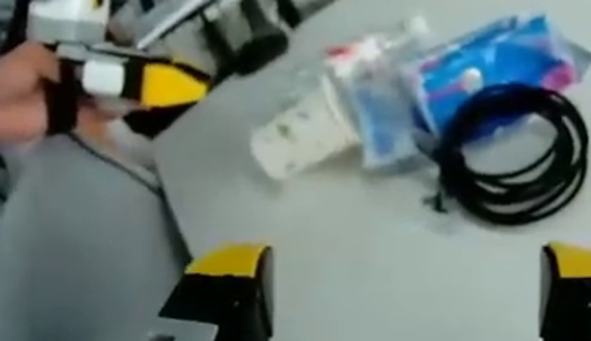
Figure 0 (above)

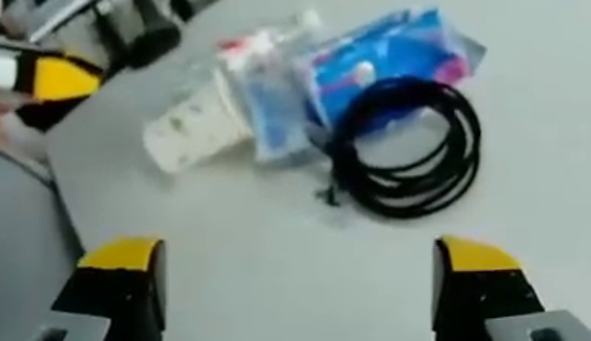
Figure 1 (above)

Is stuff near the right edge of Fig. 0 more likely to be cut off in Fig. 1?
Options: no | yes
no
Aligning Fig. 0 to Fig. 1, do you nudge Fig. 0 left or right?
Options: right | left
left
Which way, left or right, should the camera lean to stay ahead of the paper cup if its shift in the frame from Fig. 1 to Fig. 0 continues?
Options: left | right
right
